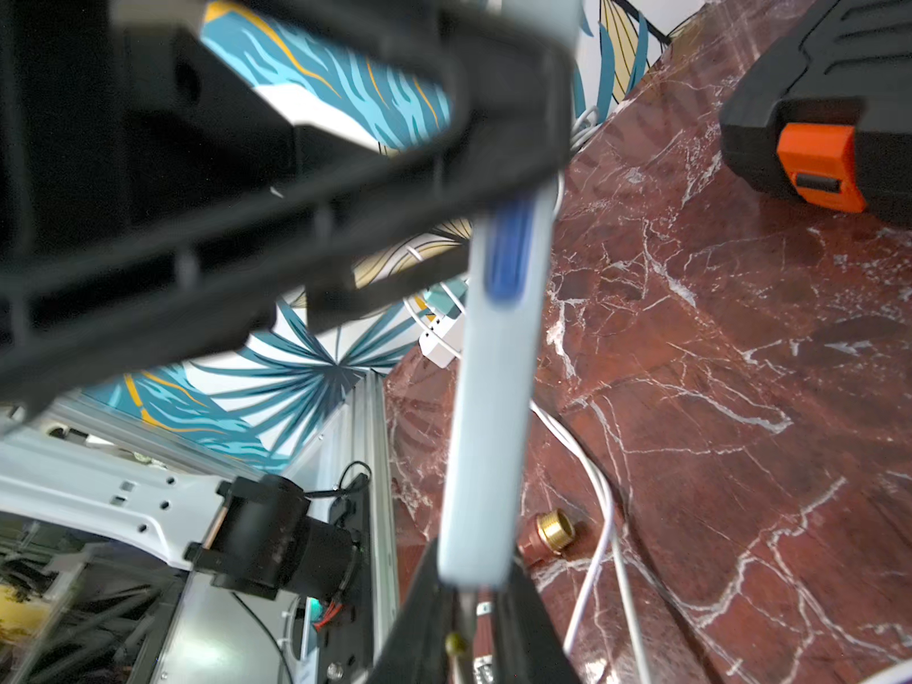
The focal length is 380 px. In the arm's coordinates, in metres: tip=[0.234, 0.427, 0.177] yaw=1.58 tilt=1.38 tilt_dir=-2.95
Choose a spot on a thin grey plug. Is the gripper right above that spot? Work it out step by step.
Thin grey plug: at (466, 610)
Where the gripper would land: (715, 672)
Gap right in the image ≈ 0.011 m (as if seen from straight overhead; perspective puts the point's pixel left of the landing spot)
Gap up in the image ≈ -0.016 m (as if seen from straight overhead; perspective puts the point's pixel above the landing spot)
Image right, in the arm's axes = (cos(yaw), sin(yaw)) = (cos(1.58), sin(1.58)) = (-0.009, 1.000)
Image up, in the arm's axes = (-sin(yaw), cos(yaw)) = (-1.000, -0.009)
Move = gap right × image right + gap up × image up = 0.011 × (-0.009, 1.000) + (-0.016) × (-1.000, -0.009) = (0.016, 0.011) m
New position = tip + move = (0.234, 0.427) + (0.016, 0.011) = (0.250, 0.438) m
Distance to move = √(0.016² + 0.011²) = 0.019 m
Lined up (within 0.02 m)? 0.019 < 0.02, so yes
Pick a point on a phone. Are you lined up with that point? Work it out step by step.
Phone: at (493, 385)
Where the gripper would land: (715, 672)
Gap right in the image ≈ 0.043 m (as if seen from straight overhead; perspective puts the point's pixel left of the landing spot)
Gap up in the image ≈ -0.002 m
Image right, in the arm's axes = (cos(yaw), sin(yaw)) = (cos(1.58), sin(1.58)) = (-0.009, 1.000)
Image up, in the arm's axes = (-sin(yaw), cos(yaw)) = (-1.000, -0.009)
Move = gap right × image right + gap up × image up = 0.043 × (-0.009, 1.000) + (-0.002) × (-1.000, -0.009) = (0.002, 0.043) m
New position = tip + move = (0.234, 0.427) + (0.002, 0.043) = (0.236, 0.470) m
Distance to move = √(0.002² + 0.043²) = 0.043 m
Lined up (within 0.02 m)? 0.043 ≥ 0.02, so no
